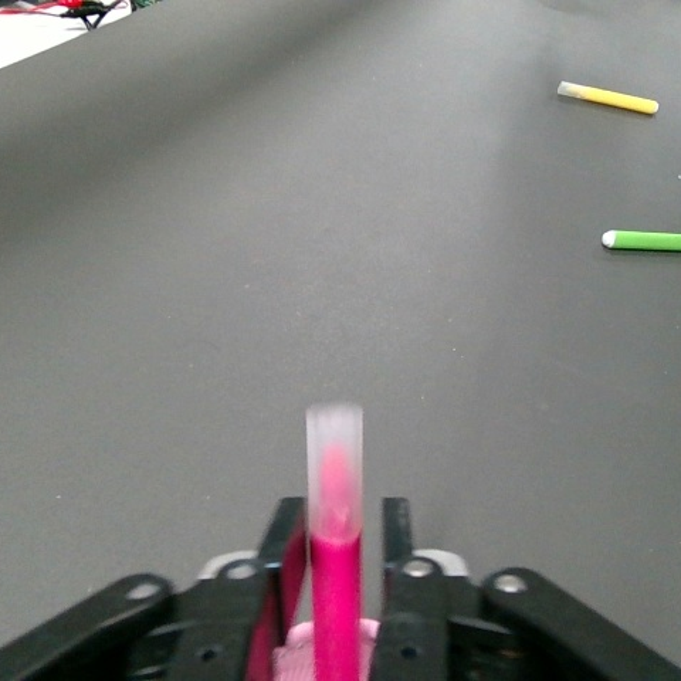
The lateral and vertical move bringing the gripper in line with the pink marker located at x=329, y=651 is 0.3cm to the left and 1.6cm down.
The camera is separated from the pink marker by 14.3cm.
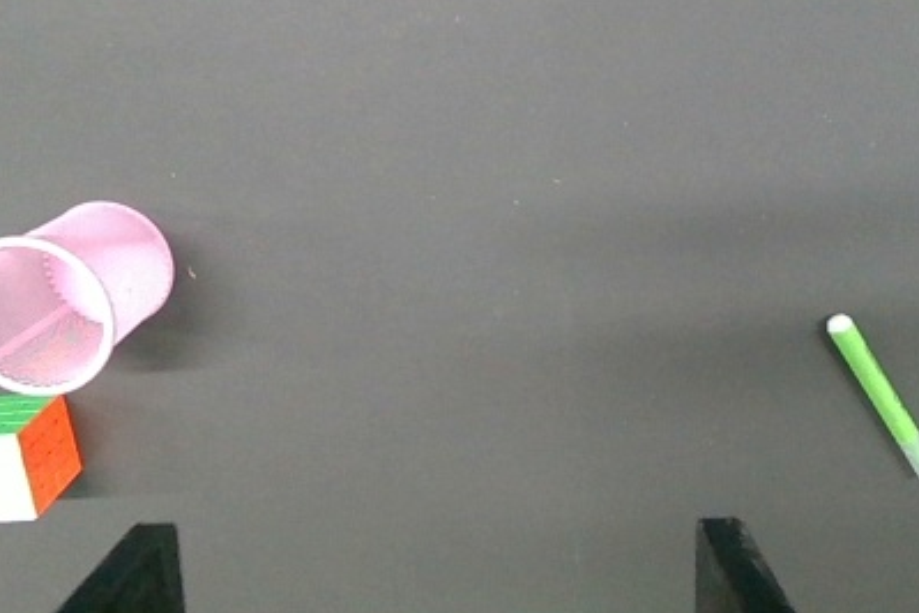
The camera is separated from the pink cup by 52.7cm.
